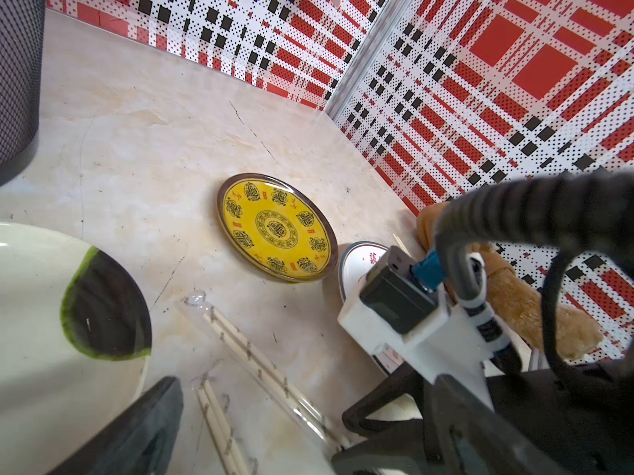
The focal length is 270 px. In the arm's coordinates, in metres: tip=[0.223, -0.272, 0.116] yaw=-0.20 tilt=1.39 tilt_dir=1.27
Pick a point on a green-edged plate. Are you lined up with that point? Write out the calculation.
Green-edged plate: at (1, 311)
Going straight down, the gripper lands at: (211, 466)
Offset right in the image ≈ -0.129 m
Offset up in the image ≈ 0.046 m
Image right, in the arm's axes = (cos(yaw), sin(yaw)) = (cos(-0.20), sin(-0.20)) = (0.980, -0.199)
Image up, in the arm's axes = (-sin(yaw), cos(yaw)) = (0.199, 0.980)
Move = offset right × image right + offset up × image up = -0.129 × (0.980, -0.199) + 0.046 × (0.199, 0.980) = (-0.117, 0.071) m
Goal = tip + move = (0.223, -0.272) + (-0.117, 0.071) = (0.106, -0.201) m
Distance to move = √((-0.117)² + 0.071²) = 0.137 m
Lined up (within 0.02 m)? 0.137 ≥ 0.02, so no
